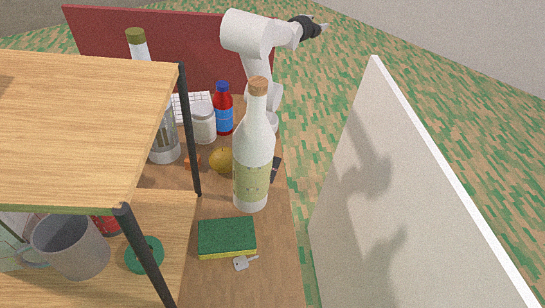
**Can you tell me which is farther away, the surface at (372,183) or the mug at (62,237)?**
The surface at (372,183).

**Find the distance between the bottle at (253,151) and the camera. Give it in centimeters.**
Roughly 48.6 cm.

**Please determine how far apart the bottle at (253,151) and the jar at (203,122) are. Give it in centimeters.**
Roughly 24.9 cm.

**How do the key at (242,262) and the jar at (203,122) compare, which is closer to the camera?**
The key.

**Determine whether the surface at (337,190) is positioned at a distance of less than 54 cm from the camera.**
No.

**Verify: the surface at (178,122) has smaller depth from the camera than the surface at (344,302).**
Yes.

**What's the additional depth of the surface at (33,306) compared with the surface at (127,72), in centimeters?**
Roughly 7.2 cm.

